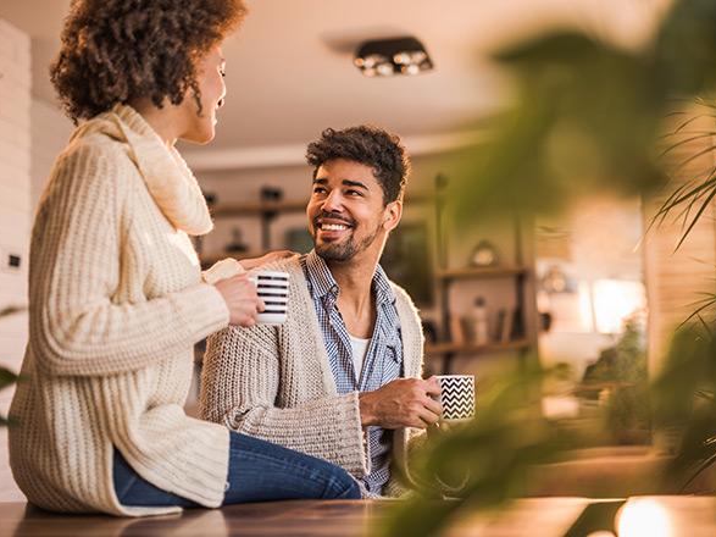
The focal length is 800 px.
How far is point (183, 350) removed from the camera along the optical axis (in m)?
1.09

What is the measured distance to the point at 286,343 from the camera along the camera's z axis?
5.74 feet

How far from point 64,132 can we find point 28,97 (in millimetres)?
1429

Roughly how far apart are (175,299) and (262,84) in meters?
3.99

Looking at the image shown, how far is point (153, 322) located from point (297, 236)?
577cm

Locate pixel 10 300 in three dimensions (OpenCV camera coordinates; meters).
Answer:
(-1.70, 0.16, 3.90)

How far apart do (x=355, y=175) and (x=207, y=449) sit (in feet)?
3.75

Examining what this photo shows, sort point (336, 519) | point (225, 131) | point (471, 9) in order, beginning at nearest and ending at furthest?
point (336, 519)
point (471, 9)
point (225, 131)

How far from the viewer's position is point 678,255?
13.8 feet

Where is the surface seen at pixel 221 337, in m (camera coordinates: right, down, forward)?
(-0.29, 0.15, 1.72)

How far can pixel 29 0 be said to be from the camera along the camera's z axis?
12.0 feet

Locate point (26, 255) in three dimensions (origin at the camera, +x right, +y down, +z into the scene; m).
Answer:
(-1.71, -0.07, 4.12)

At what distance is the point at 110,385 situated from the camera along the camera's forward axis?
1.02 m

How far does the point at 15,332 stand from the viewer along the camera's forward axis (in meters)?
4.02

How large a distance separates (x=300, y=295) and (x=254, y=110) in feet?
12.2

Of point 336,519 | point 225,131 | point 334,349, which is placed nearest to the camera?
point 336,519

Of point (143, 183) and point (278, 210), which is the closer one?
point (143, 183)

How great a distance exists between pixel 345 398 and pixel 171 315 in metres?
0.61

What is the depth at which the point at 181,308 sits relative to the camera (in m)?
1.03

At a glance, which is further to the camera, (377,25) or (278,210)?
(278,210)

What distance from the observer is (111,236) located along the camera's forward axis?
103cm

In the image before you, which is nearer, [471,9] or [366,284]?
[366,284]

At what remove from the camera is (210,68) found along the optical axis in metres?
1.28
